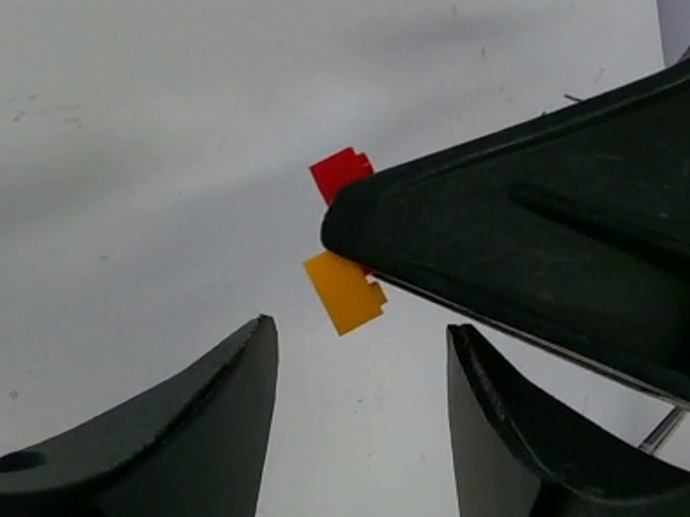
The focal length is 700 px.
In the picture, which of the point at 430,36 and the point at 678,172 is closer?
the point at 678,172

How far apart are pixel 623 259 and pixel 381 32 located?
304 millimetres

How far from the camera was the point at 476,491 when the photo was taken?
109mm

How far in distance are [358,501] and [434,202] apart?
0.310m

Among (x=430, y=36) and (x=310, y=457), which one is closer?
(x=310, y=457)

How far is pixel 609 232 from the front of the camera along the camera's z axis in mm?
123

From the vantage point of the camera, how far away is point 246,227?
13.61 inches

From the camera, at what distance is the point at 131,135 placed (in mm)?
308

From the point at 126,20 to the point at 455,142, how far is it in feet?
0.714

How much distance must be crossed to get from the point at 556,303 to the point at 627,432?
538 mm

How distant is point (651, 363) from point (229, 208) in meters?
0.250

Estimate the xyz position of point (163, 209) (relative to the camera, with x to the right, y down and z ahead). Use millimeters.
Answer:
(-82, -22, 318)

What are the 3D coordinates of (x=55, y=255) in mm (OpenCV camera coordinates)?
(-118, -1, 289)

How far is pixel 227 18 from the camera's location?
33.5cm

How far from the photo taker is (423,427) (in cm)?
43.1

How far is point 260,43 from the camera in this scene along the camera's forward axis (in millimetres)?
347

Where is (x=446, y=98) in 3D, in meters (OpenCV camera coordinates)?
(0.065, -0.102, 0.435)

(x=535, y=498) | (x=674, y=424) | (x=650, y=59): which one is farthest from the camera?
(x=674, y=424)

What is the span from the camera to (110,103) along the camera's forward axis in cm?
30.1

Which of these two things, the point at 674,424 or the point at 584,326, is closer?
the point at 584,326

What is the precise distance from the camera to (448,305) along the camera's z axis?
0.430ft

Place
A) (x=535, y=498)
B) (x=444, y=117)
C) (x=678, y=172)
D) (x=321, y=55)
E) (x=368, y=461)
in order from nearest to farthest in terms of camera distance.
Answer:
1. (x=535, y=498)
2. (x=678, y=172)
3. (x=321, y=55)
4. (x=368, y=461)
5. (x=444, y=117)

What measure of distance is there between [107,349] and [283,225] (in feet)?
0.349
